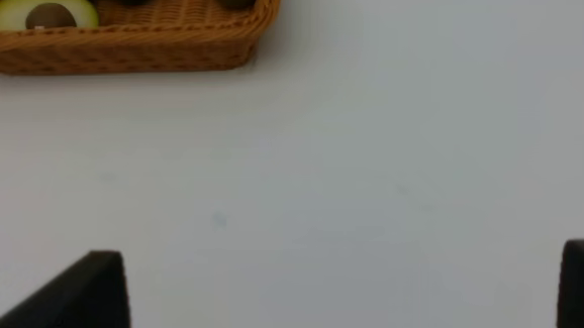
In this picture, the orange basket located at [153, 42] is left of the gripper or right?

left

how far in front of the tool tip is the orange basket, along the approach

about 15 inches

